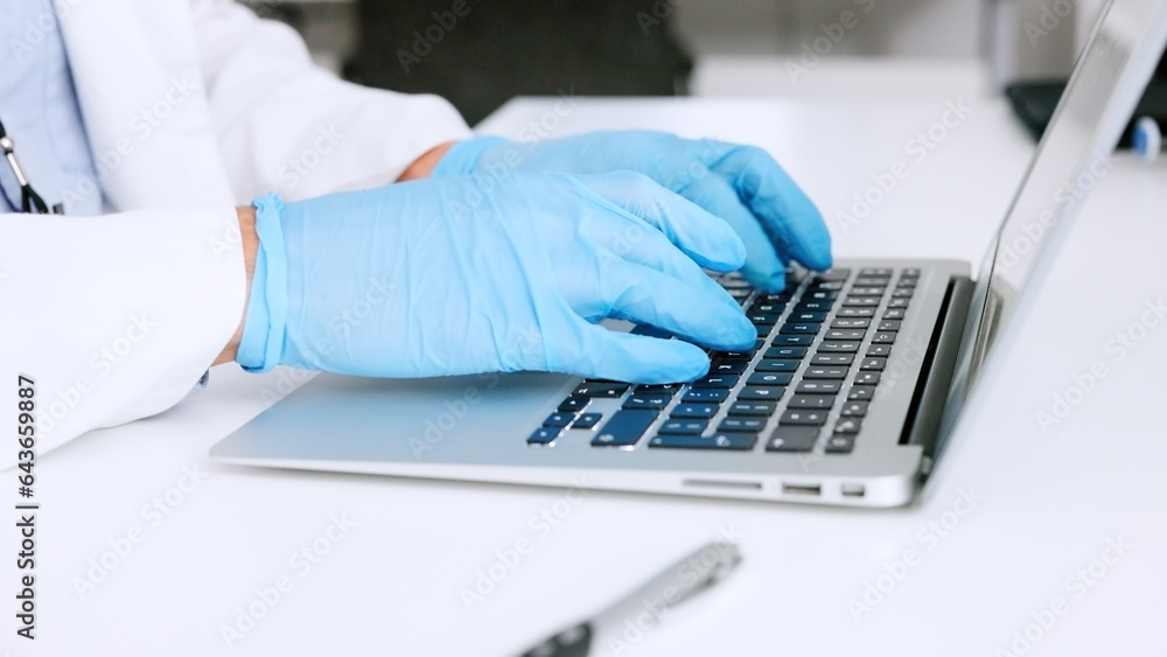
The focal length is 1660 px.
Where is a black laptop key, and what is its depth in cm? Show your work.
Position in the image: (706, 441)
Edge pixels: (649, 442), (756, 440)
Apparent size = √((756 − 649)² + (442 − 440)²) = 107 px
Real size ≈ 3.4 cm
Distance = focal length × real size ÷ apparent size = 1660 × 3.4 ÷ 107 = 52.7 cm
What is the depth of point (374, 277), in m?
0.59
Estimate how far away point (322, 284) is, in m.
0.59
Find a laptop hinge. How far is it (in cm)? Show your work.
Position in the image: (937, 368)
Edge pixels: (919, 442), (963, 277)
Apparent size = √((963 − 919)² + (442 − 277)²) = 171 px
Real size ≈ 6.0 cm
Distance = focal length × real size ÷ apparent size = 1660 × 6.0 ÷ 171 = 58.2 cm
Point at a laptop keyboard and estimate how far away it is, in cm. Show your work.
Position in the image: (762, 379)
Edge pixels: (528, 442), (909, 302)
Apparent size = √((909 − 528)² + (442 − 302)²) = 406 px
Real size ≈ 14.0 cm
Distance = focal length × real size ÷ apparent size = 1660 × 14.0 ÷ 406 = 57.2 cm
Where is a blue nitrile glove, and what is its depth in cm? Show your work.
Position in the image: (493, 280)
Edge pixels: (254, 284), (741, 263)
Apparent size = √((741 − 254)² + (284 − 263)²) = 487 px
Real size ≈ 17.4 cm
Distance = focal length × real size ÷ apparent size = 1660 × 17.4 ÷ 487 = 59.3 cm
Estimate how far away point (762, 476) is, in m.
0.50
